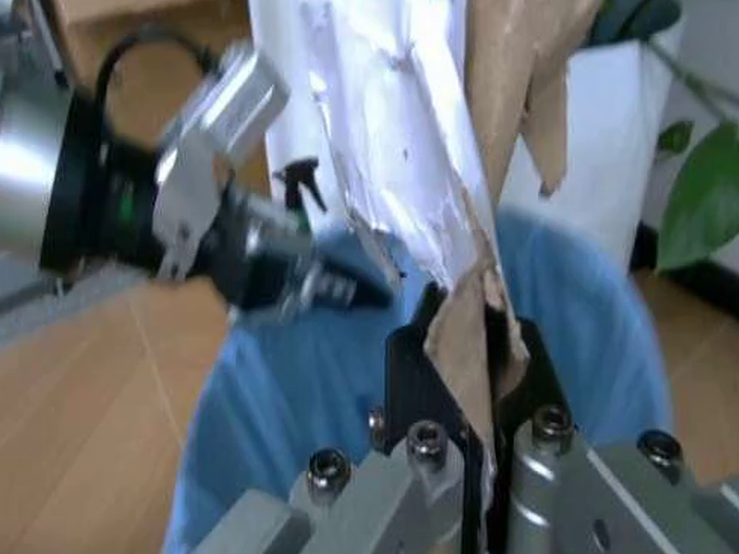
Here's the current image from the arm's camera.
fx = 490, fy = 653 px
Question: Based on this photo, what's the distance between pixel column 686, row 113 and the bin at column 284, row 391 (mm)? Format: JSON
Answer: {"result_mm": 797}

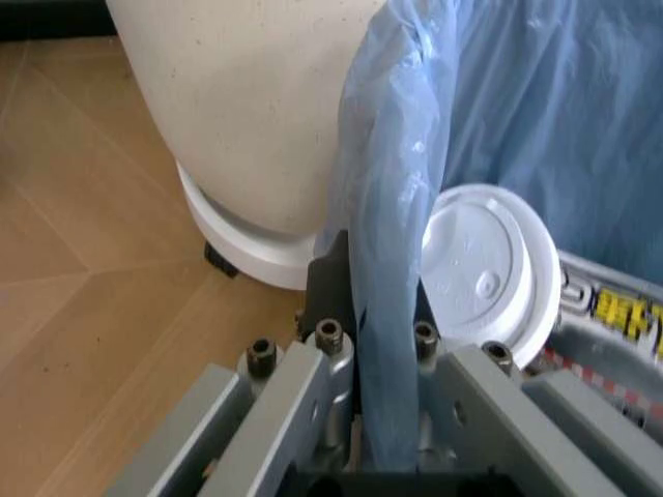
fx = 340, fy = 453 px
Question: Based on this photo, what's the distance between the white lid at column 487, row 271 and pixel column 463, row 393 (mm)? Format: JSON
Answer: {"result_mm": 100}

